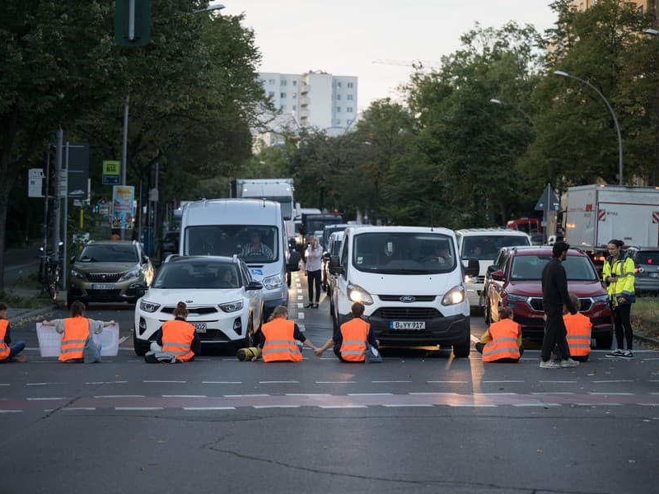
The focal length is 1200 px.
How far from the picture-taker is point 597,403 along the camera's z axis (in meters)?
12.5

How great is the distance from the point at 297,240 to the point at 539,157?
17.4m

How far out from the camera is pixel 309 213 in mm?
67804

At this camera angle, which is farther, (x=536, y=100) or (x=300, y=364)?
(x=536, y=100)

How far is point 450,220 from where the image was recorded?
57.1m

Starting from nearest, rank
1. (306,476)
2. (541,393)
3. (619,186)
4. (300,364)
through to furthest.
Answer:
(306,476)
(541,393)
(300,364)
(619,186)

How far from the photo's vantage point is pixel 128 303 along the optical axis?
105 ft

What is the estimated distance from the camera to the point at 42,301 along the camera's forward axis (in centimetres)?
2915

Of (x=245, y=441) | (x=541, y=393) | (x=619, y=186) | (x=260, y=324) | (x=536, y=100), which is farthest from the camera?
(x=536, y=100)

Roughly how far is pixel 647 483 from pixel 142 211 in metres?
56.3

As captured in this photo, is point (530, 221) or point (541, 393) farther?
point (530, 221)

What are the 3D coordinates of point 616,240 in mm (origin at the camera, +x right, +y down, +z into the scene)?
(4471, -96, 18682)

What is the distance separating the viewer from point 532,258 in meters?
22.4

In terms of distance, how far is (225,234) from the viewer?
24.3m

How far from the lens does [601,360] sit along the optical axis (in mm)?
18178

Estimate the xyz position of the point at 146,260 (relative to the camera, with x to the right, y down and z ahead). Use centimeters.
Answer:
(-486, 36, 3168)

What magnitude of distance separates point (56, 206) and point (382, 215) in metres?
44.4

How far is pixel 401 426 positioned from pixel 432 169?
54.8 meters

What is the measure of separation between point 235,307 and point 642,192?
90.4 feet

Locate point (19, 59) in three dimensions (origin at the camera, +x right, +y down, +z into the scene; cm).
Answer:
(-654, -395, 2516)

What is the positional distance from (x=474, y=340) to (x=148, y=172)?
143 ft

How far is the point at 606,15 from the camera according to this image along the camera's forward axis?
64.9m

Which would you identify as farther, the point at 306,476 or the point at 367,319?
the point at 367,319
